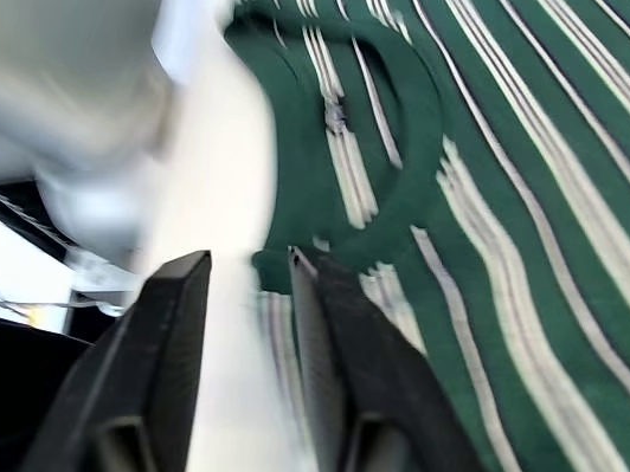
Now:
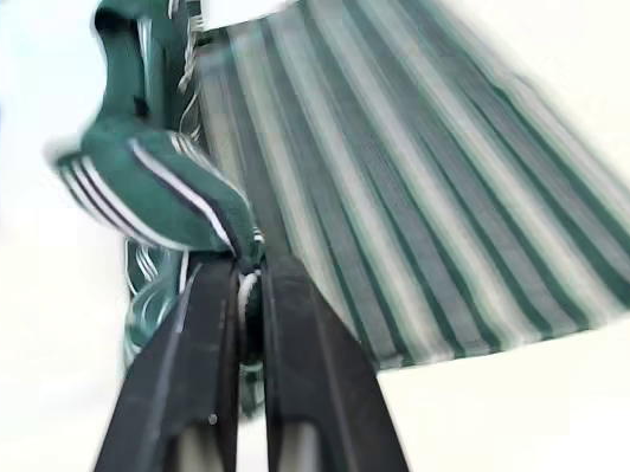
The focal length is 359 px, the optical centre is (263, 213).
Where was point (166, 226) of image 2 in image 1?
moved
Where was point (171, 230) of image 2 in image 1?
moved
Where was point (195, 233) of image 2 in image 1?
moved
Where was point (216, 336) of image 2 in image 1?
on the gripper
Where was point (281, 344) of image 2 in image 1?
on the gripper
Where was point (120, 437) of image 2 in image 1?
on the gripper
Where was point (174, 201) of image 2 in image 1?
moved
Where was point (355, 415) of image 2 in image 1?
on the gripper
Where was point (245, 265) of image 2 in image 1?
on the gripper
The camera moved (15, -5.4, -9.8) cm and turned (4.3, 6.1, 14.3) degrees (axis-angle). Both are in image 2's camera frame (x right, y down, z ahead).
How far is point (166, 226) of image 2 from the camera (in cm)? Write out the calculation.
In image 1: it moved, so can't triangulate
Depth by eye: about 9.4 cm
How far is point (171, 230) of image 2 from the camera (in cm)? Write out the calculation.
In image 1: it moved, so can't triangulate
Depth by eye: about 9.4 cm
